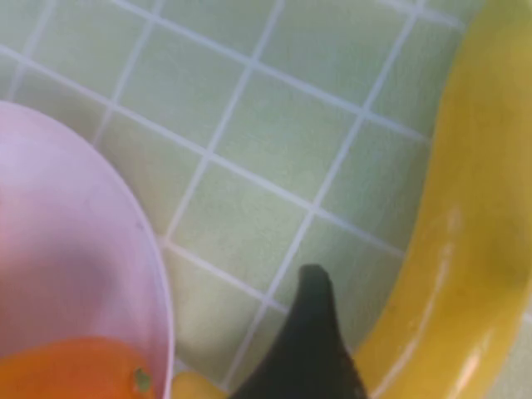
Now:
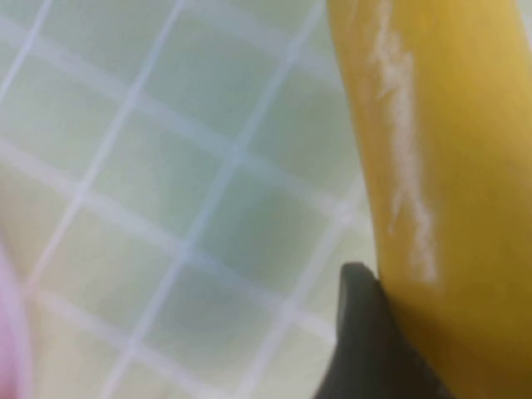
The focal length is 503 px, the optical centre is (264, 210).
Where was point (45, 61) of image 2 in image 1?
[176, 28]
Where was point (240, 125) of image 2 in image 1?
[372, 81]
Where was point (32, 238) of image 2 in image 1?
[168, 201]
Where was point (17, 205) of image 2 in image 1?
[153, 169]
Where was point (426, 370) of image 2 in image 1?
on the gripper
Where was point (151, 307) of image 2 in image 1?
[280, 267]
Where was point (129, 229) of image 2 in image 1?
[258, 190]
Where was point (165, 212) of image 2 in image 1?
[294, 173]
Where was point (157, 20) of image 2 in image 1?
out of view
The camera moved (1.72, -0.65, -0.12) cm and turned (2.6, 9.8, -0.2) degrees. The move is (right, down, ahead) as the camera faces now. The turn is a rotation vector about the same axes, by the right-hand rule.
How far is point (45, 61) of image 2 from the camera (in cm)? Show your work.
Same point in image 1: (176, 28)
Lens distortion: small
Without the rotation = (176, 28) rotated by (-2.6, -9.8, 0.2) degrees = (86, 45)
Disparity in x = 86 - 45 = 41 px
Pixels from centre = 86 - 264 = -178 px
Depth = (focal length * move right - pixels from centre * move ahead) / disparity = (503 * 1.72 - (-178) * (-0.12)) / 41 = (865.16 - 21.36) / 41 = 843.8 / 41 = 20.6 cm
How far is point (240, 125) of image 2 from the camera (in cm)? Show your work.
Same point in image 1: (372, 81)
Lens distortion: small
Without the rotation = (372, 81) rotated by (-2.6, -9.8, 0.2) degrees = (284, 108)
Disparity in x = 284 - 240 = 44 px
Pixels from centre = 284 - 264 = 20 px
Depth = (focal length * move right - pixels from centre * move ahead) / disparity = (503 * 1.72 - 20 * (-0.12)) / 44 = (865.16 - (-2.4)) / 44 = 867.56 / 44 = 19.7 cm
